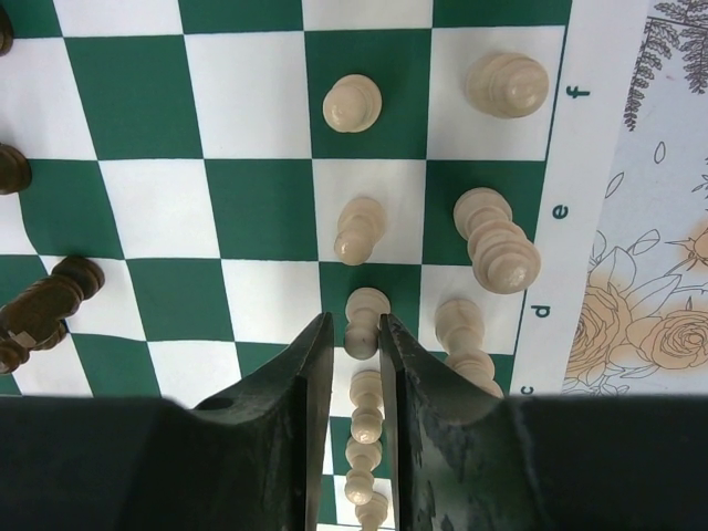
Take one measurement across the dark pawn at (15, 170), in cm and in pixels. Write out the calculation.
True span ~ 1.4 cm
Edges: (15, 149), (15, 191)
Apparent span = 191 - 149 = 42 px
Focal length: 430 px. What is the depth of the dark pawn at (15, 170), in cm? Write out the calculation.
Distance from the camera = focal length * true span / apparent span = 430 * 1.4 / 42 = 14.3 cm
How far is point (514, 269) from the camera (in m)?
0.10
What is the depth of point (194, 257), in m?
0.16
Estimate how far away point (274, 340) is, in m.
0.17
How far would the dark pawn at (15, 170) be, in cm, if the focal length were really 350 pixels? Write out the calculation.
Distance from the camera = focal length * true span / apparent span = 350 * 1.4 / 42 = 11.7 cm
